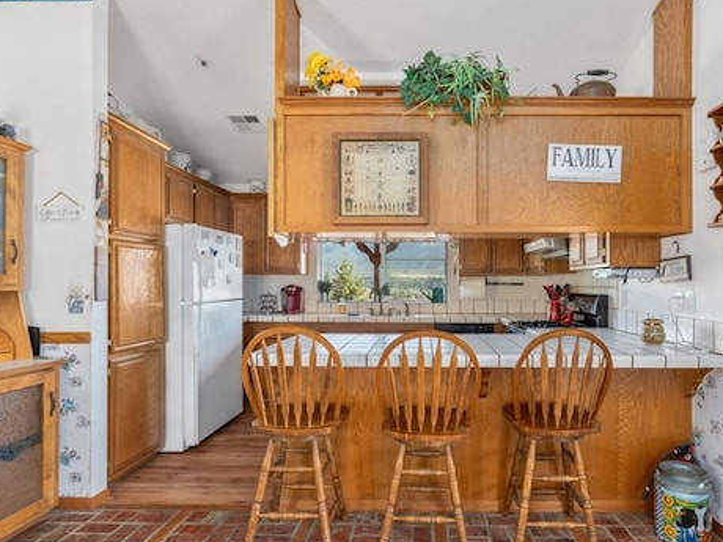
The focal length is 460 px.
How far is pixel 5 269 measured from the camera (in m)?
2.56

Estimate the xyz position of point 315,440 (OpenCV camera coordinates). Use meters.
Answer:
(-0.19, 0.75, 2.03)

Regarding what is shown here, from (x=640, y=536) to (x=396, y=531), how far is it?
46.2 inches

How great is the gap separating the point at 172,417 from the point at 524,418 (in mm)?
2637

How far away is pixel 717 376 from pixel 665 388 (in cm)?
27

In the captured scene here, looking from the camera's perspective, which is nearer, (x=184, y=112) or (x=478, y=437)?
(x=478, y=437)

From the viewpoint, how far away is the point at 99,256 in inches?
109

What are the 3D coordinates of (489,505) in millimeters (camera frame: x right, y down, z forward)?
(686, 1237, 2316)

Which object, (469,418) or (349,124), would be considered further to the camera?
(349,124)

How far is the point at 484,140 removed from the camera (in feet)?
7.68

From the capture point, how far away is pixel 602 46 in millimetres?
2907

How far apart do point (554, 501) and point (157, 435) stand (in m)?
2.72

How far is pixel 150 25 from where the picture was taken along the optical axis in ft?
10.2

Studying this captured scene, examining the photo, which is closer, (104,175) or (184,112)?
(104,175)

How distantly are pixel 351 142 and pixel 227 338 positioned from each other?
2.33m

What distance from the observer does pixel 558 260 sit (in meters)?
4.09

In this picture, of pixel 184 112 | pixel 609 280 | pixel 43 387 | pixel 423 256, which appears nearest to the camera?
pixel 43 387

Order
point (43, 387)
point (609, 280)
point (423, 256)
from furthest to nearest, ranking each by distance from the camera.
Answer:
point (423, 256)
point (609, 280)
point (43, 387)

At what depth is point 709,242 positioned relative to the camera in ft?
6.74

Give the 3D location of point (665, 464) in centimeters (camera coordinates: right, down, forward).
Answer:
(150, 95, 205)

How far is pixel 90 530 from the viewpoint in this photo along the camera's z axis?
242 centimetres

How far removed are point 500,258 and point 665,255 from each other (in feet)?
7.09

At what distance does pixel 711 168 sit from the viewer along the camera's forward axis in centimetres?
204
